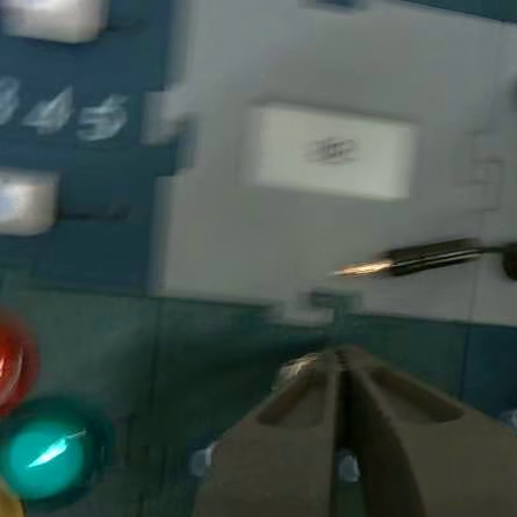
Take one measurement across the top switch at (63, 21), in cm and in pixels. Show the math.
Actual span ~ 3.0 cm
Endpoints: (2, 21), (106, 21)
Span in the image = 106 - 2 = 104 px
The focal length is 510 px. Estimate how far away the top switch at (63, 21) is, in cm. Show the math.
Depth = focal length * actual span / span in the image = 510 * 3.0 / 104 = 14.7 cm
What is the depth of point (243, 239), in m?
0.161
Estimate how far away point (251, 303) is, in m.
0.163
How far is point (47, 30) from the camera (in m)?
0.147
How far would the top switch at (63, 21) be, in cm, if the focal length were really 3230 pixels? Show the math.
Depth = focal length * actual span / span in the image = 3230 * 3.0 / 104 = 93.2 cm
